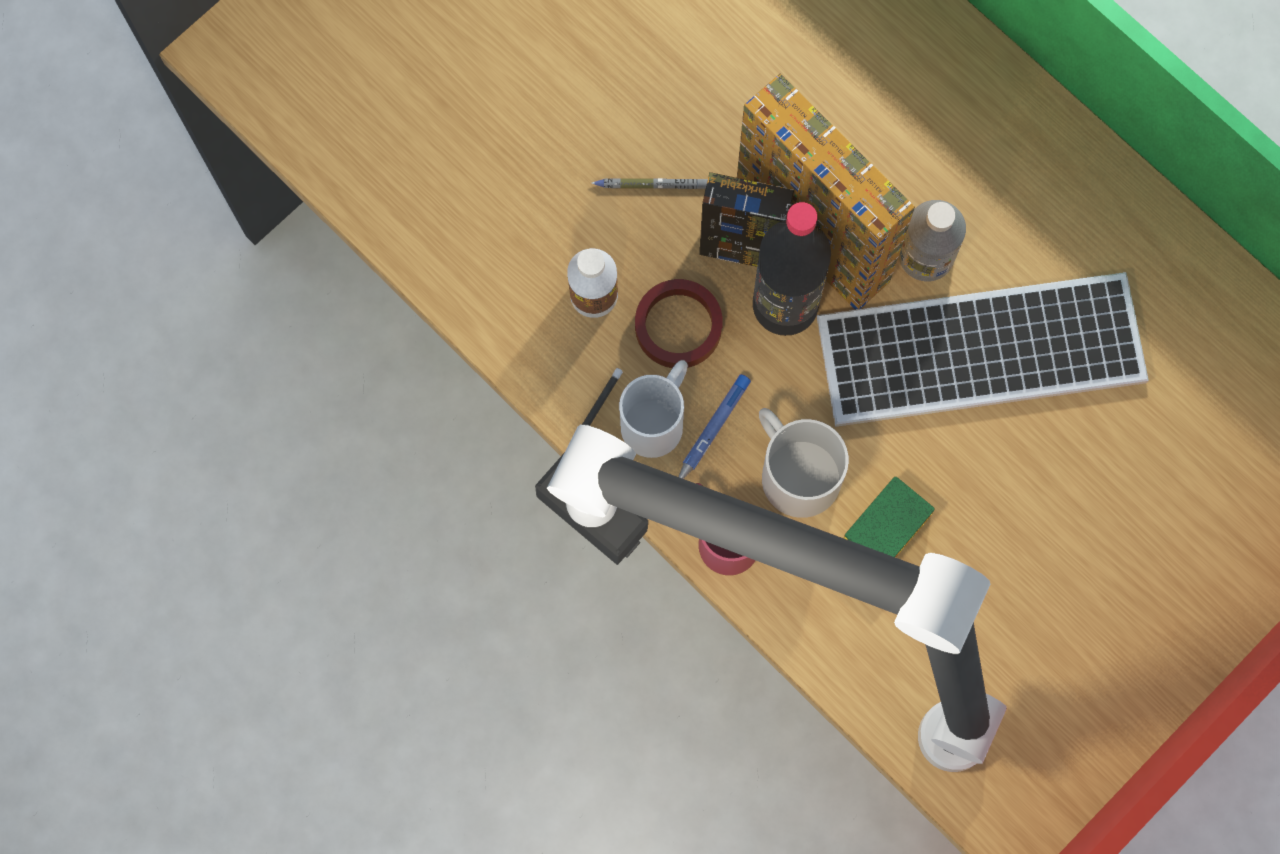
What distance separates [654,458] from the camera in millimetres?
2495

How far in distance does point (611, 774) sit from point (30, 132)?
4.262 feet

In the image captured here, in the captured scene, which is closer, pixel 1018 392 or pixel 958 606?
pixel 958 606

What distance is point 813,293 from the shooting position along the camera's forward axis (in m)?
2.395

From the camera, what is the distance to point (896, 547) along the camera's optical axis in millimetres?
2433

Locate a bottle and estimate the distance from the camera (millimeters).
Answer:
(791, 272), 2331 millimeters

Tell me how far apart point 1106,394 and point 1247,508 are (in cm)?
20.1

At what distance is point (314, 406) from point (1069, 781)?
131.4 cm

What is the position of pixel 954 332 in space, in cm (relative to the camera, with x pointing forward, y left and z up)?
(251.0, -35.7, 10.7)

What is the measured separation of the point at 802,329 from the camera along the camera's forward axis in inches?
99.23

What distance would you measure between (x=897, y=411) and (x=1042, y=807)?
1.521 ft

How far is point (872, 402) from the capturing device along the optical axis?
2.491 m

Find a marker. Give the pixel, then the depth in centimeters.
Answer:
(714, 425), 248.8 centimeters

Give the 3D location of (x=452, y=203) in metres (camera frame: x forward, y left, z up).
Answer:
(2.570, 0.218, 0.260)

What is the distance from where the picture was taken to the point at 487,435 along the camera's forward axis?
3.210m

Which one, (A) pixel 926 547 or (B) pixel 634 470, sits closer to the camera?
(B) pixel 634 470

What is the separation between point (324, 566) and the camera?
316.5cm

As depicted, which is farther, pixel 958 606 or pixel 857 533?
pixel 857 533

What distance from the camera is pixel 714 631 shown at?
3138 millimetres
